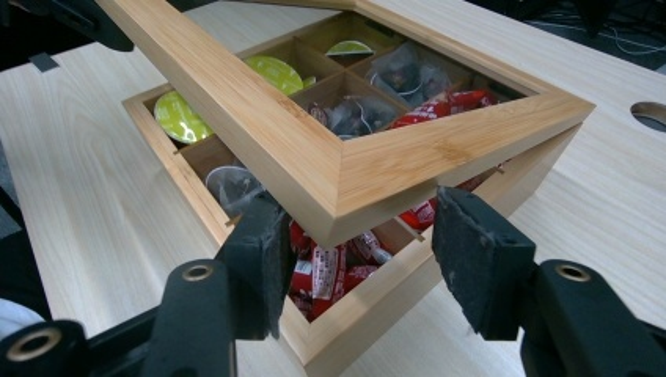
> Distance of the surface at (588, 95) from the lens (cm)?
36.2
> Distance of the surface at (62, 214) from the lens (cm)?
27.5
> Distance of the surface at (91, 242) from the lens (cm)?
25.8
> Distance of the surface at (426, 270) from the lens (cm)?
17.8
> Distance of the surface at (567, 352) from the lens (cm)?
5.1
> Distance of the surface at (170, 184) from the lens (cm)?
29.3
